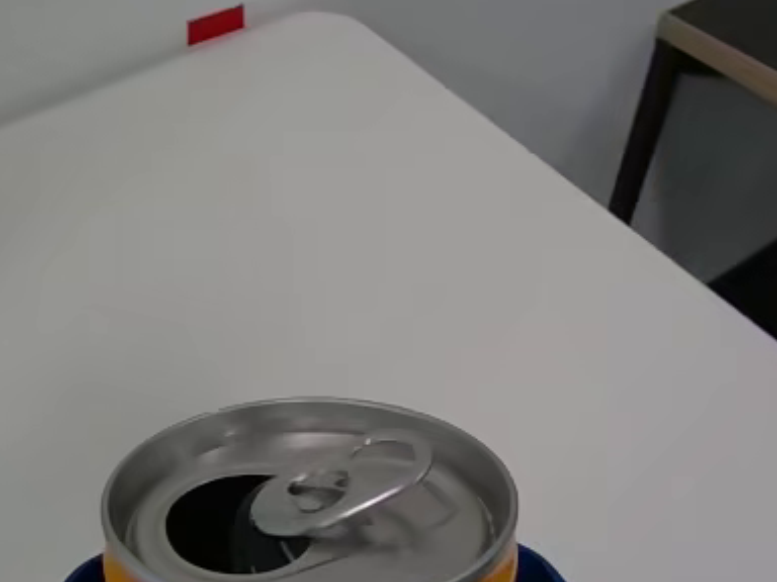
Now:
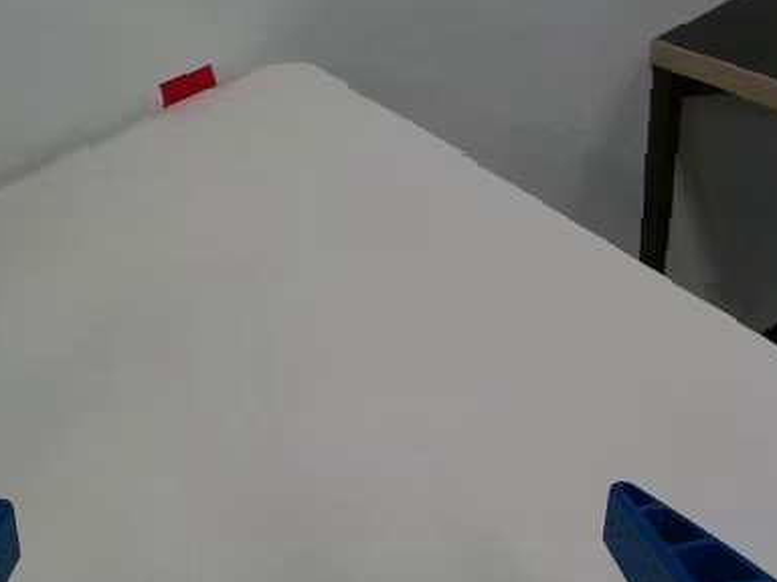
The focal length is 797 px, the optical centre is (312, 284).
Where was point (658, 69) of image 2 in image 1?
[663, 43]
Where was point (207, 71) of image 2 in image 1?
[238, 11]
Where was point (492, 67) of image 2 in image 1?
[515, 27]
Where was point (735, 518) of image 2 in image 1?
out of view
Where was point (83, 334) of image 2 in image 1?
[132, 323]
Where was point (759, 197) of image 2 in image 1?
[720, 170]
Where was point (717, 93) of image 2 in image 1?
[715, 76]
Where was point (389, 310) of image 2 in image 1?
[471, 328]
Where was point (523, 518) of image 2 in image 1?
[634, 579]
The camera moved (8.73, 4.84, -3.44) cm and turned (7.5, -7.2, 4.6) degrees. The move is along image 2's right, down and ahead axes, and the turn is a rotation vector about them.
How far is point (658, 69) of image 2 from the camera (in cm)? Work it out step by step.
In image 1: (663, 43)
Lens distortion: small
Corrected for the turn = (663, 43) rotated by (-7.5, 7.2, -4.6) degrees = (758, 110)
Shift in x = 758 − 658 = 100 px
Pixels from centre = 758 − 312 = 446 px
Depth = (focal length × move right − pixels from centre × move ahead) / shift = (797 × 8.73 − 446 × (-3.44)) / 100 = (6957.81 − (-1534.24)) / 100 = 8492.05 / 100 = 84.9 cm
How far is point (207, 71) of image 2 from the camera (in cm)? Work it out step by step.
In image 1: (238, 11)
Lens distortion: small
Corrected for the turn = (238, 11) rotated by (-7.5, 7.2, -4.6) degrees = (323, 127)
Shift in x = 323 − 207 = 116 px
Pixels from centre = 323 − 312 = 11 px
Depth = (focal length × move right − pixels from centre × move ahead) / shift = (797 × 8.73 − 11 × (-3.44)) / 116 = (6957.81 − (-37.84)) / 116 = 6995.65 / 116 = 60.3 cm
